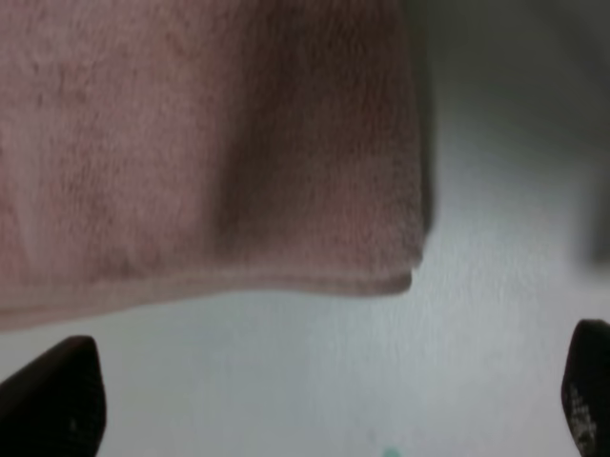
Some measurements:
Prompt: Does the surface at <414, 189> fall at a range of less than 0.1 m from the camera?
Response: No

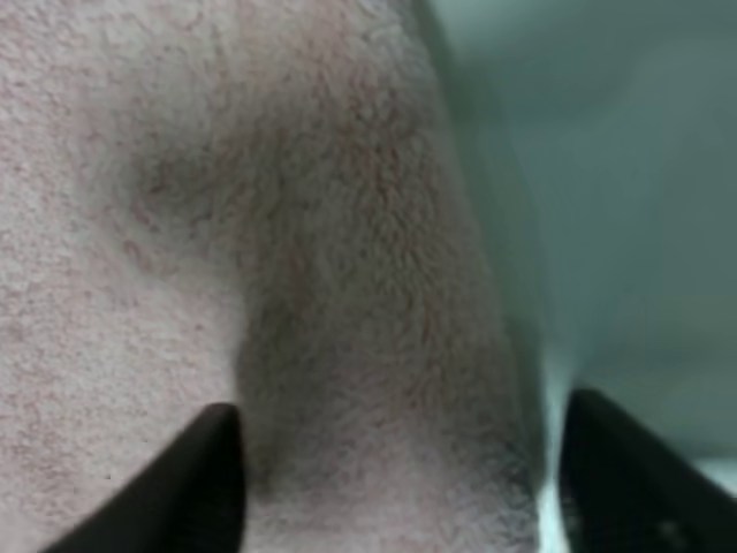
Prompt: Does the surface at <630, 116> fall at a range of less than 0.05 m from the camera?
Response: No

